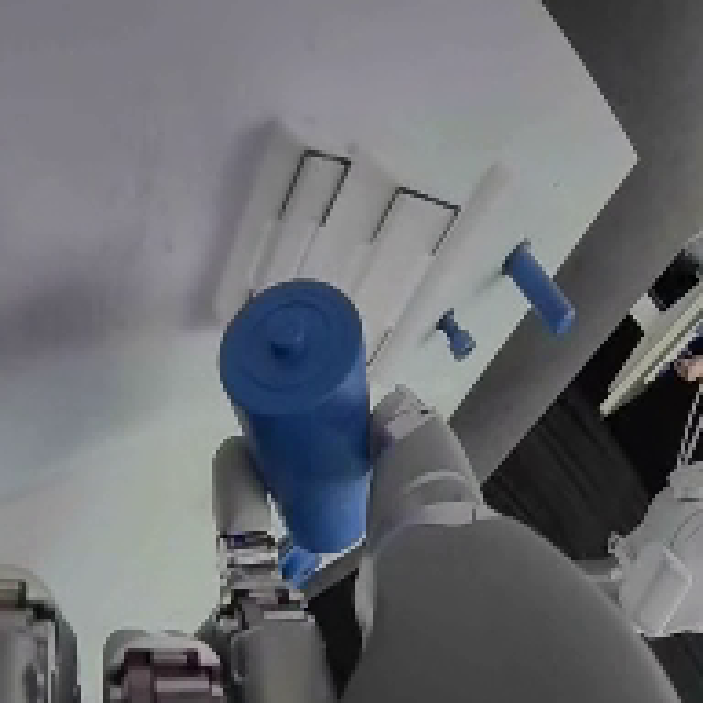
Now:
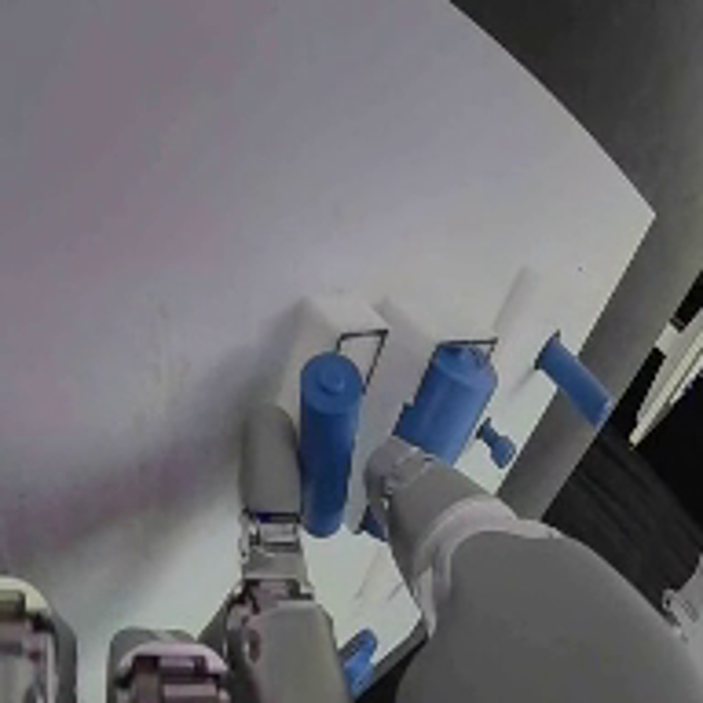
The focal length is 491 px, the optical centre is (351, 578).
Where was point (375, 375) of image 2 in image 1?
[335, 204]
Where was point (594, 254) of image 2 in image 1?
[572, 176]
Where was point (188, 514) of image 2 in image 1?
[147, 311]
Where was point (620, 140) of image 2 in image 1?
[607, 69]
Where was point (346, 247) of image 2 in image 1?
[323, 81]
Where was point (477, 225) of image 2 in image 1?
[453, 101]
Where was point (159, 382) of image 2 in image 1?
[135, 161]
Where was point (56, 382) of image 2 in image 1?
[43, 135]
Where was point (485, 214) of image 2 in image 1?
[461, 92]
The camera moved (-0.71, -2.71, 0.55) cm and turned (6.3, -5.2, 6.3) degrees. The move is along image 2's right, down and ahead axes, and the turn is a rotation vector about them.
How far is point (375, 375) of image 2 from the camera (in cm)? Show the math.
Match in image 1: (335, 204)
Lens distortion: too large to triangulate
Estimated depth ≈ 13.4 cm
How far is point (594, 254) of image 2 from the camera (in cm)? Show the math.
Match in image 1: (572, 176)
Lens distortion: too large to triangulate
Estimated depth ≈ 22.3 cm
